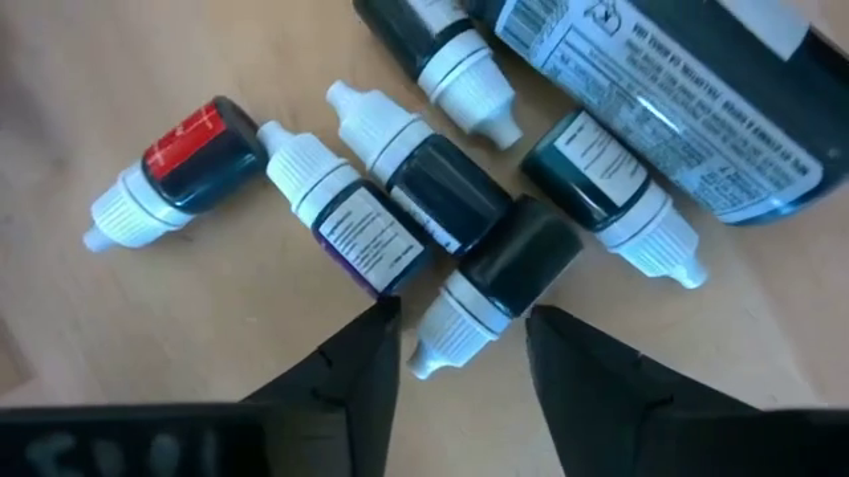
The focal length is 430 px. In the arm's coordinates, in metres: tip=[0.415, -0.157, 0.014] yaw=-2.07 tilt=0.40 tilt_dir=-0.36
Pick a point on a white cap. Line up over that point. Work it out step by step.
White cap: pixel (460, 322)
Going straight down, the gripper lands at: (467, 317)
Gap right in the picture ~ -0.003 m
Gap up in the picture ~ 0.001 m
Picture right, in the arm's axes = (cos(yaw), sin(yaw)) = (cos(-2.07), sin(-2.07)) = (-0.479, -0.878)
Picture up, in the arm's axes = (-sin(yaw), cos(yaw)) = (0.878, -0.479)
Move = gap right * picture right + gap up * picture up = -0.003 * (-0.479, -0.878) + 0.001 * (0.878, -0.479) = (0.002, 0.002) m
Target = tip + move = (0.415, -0.157) + (0.002, 0.002) = (0.417, -0.155) m
Distance to move = sqrt(0.002**2 + 0.002**2) = 0.003 m
Already lined up (within 0.02 m)? 0.003 < 0.02, so yes
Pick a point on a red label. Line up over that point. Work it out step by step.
Red label: pixel (186, 139)
Going straight down, the gripper lands at: (467, 317)
Gap right in the picture ~ -0.064 m
Gap up in the picture ~ 0.042 m
Picture right, in the arm's axes = (cos(yaw), sin(yaw)) = (cos(-2.07), sin(-2.07)) = (-0.479, -0.878)
Picture up, in the arm's axes = (-sin(yaw), cos(yaw)) = (0.878, -0.479)
Move = gap right * picture right + gap up * picture up = -0.064 * (-0.479, -0.878) + 0.042 * (0.878, -0.479) = (0.068, 0.036) m
Target = tip + move = (0.415, -0.157) + (0.068, 0.036) = (0.483, -0.121) m
Distance to move = sqrt(0.068**2 + 0.036**2) = 0.077 m
Already lined up (within 0.02 m)? 0.077 >= 0.02, so no
